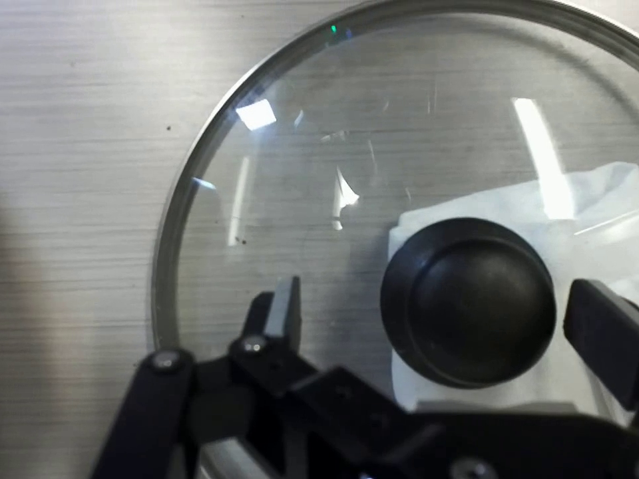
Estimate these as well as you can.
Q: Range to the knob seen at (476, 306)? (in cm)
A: The depth is 15.2 cm.
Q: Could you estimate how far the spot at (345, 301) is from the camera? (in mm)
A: Around 217 mm.
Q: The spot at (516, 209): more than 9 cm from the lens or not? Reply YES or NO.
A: YES.
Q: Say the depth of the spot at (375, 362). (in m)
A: Roughly 0.216 m from the viewpoint.
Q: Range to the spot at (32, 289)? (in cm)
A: The depth is 22.3 cm.
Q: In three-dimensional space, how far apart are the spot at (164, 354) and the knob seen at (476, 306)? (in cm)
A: My estimate is 9.4 cm.
